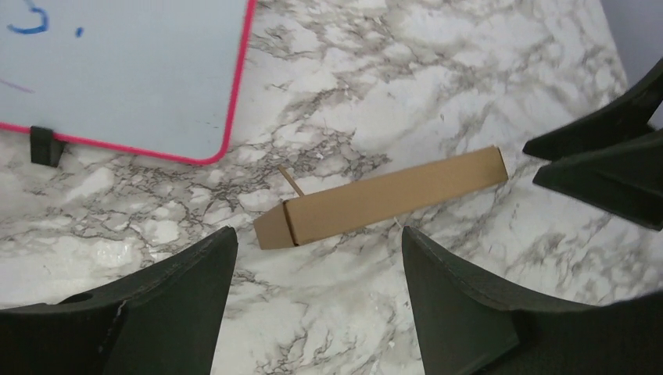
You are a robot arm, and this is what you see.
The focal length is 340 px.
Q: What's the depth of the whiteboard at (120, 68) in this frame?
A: 242 millimeters.
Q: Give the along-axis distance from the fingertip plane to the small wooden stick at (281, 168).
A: 163 millimeters.
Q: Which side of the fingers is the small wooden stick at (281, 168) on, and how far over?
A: Left: 46 millimeters.
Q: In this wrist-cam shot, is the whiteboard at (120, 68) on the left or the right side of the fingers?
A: Left.
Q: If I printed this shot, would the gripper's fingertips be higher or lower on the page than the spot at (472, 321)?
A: Higher.
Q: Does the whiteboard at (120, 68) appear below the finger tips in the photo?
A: No.
